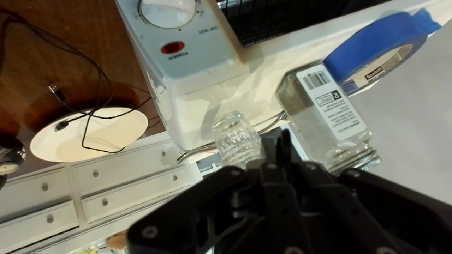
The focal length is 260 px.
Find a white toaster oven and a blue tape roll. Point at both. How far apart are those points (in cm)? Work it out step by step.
White toaster oven: pixel (219, 48), depth ~ 18.6 cm
Blue tape roll: pixel (390, 40), depth ~ 21.7 cm
Offset across the image ~ 14.3 cm
Depth offset = 21.7 - 18.6 = 3.1 cm
Straight-line distance = sqrt(offset across the image**2 + depth offset**2) = sqrt(14.3**2 + 3.1**2) = 14.6 cm
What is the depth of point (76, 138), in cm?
53.7
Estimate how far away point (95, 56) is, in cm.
39.1
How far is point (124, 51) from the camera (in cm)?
40.7
